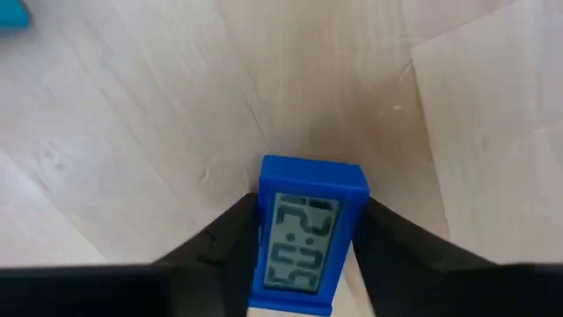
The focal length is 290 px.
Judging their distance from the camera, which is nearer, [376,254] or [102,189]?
[376,254]

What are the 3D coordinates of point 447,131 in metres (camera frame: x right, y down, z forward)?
(0.053, -0.008, 0.090)

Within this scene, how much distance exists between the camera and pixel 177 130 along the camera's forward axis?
91 mm

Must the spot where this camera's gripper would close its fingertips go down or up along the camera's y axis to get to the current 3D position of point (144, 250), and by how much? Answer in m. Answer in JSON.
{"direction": "down", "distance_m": 0.019}

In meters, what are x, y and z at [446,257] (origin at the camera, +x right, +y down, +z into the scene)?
(0.035, 0.021, 0.060)

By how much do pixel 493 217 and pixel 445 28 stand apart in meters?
0.07

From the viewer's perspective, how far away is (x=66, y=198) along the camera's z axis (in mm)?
103

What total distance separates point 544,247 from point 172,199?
0.14 m

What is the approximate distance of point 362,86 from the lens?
0.277ft

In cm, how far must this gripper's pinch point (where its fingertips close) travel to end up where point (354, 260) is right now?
3.1

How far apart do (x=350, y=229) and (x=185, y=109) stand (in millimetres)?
64

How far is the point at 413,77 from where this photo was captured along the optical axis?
0.08 m

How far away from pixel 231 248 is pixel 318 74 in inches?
2.09

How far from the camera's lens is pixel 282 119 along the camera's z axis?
0.09 meters

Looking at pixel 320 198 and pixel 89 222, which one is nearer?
pixel 320 198

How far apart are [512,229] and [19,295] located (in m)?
0.14

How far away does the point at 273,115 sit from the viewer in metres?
0.09

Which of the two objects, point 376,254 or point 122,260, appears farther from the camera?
point 122,260

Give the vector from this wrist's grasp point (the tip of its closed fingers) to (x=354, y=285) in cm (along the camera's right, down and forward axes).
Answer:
(2.1, 3.6, 1.2)

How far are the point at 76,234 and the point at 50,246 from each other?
0.01 m

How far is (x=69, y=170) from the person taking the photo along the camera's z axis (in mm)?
98

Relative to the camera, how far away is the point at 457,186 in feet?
0.33

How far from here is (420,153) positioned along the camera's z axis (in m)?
0.09

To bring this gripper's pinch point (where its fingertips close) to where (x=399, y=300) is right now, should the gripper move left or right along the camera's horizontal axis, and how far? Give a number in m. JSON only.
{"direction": "right", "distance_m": 0.018}

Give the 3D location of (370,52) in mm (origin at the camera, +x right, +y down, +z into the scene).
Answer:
(25, -29, 80)
